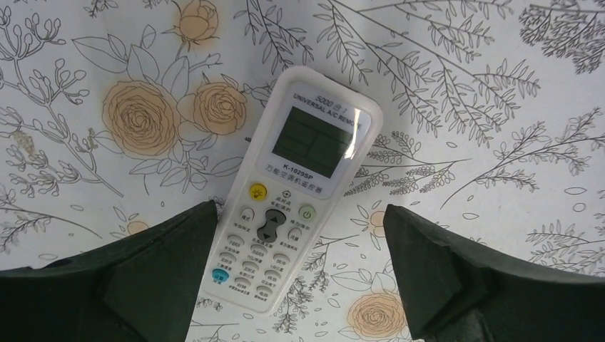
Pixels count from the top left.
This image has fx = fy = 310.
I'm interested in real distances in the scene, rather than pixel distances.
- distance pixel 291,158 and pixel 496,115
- 0.104 m.
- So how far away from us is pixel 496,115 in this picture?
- 0.150 m.
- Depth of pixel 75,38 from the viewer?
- 0.141 m.
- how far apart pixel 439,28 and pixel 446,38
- 0.006 m.
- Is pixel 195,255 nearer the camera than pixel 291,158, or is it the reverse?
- Pixel 195,255.
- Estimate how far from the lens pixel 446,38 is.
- 0.138 m.
